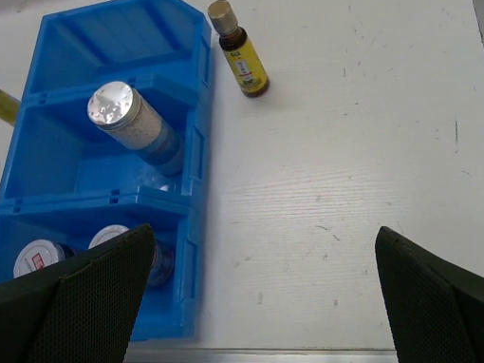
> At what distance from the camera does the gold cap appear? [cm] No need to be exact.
42cm.
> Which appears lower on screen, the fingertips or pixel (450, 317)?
Pixel (450, 317) is lower in the photo.
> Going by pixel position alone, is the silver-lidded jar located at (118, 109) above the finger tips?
Yes.
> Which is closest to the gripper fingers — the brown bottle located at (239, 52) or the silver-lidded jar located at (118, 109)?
The silver-lidded jar is nearest.
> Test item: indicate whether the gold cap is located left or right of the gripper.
Left!
